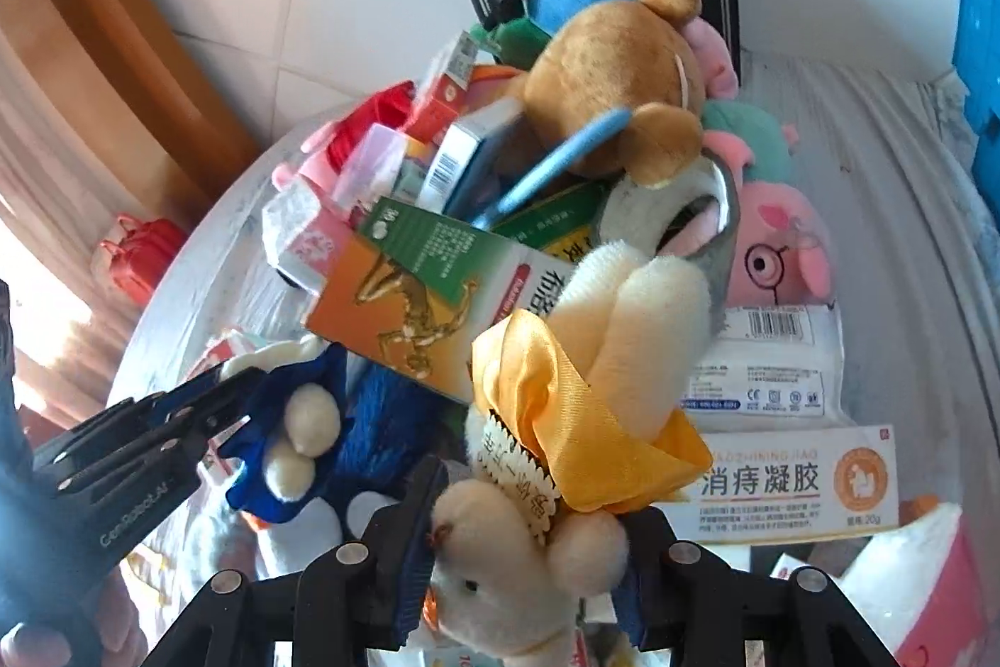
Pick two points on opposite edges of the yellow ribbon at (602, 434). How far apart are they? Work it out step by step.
Real size ≈ 5.4 cm
Endpoints: (499, 323), (661, 498)
Apparent size = √((661 − 499)² + (498 − 323)²) = 238 px
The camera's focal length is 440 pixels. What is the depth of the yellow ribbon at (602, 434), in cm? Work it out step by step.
Distance from the camera = focal length × real size ÷ apparent size = 440 × 5.4 ÷ 238 = 10.0 cm
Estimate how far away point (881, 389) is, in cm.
21.2
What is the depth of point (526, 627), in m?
0.090
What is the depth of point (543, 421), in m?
0.089
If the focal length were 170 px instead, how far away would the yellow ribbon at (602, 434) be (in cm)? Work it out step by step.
Distance from the camera = focal length × real size ÷ apparent size = 170 × 5.4 ÷ 238 = 3.9 cm
